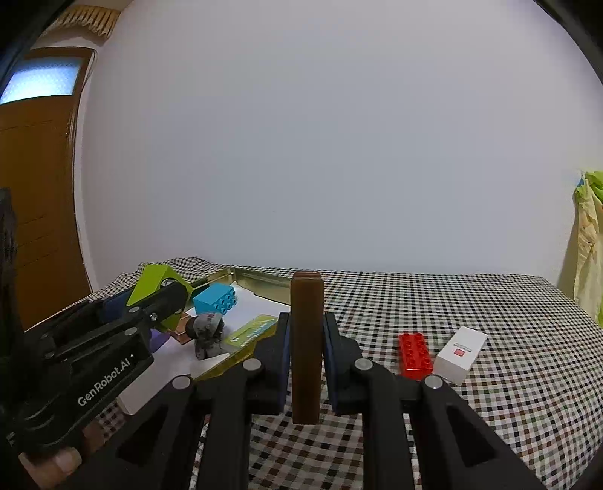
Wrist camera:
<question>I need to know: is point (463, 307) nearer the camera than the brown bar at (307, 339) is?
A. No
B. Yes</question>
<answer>A.</answer>
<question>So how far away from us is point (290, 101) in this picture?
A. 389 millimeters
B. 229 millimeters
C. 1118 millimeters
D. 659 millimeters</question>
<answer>A.</answer>
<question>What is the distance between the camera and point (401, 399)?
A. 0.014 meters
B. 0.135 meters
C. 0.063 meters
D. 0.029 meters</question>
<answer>C.</answer>
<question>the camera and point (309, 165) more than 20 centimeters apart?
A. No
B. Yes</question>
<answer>B.</answer>
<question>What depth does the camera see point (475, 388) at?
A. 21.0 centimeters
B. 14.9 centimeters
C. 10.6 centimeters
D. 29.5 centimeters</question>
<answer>B.</answer>
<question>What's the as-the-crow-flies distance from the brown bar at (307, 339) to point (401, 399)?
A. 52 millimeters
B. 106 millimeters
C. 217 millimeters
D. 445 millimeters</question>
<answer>A.</answer>
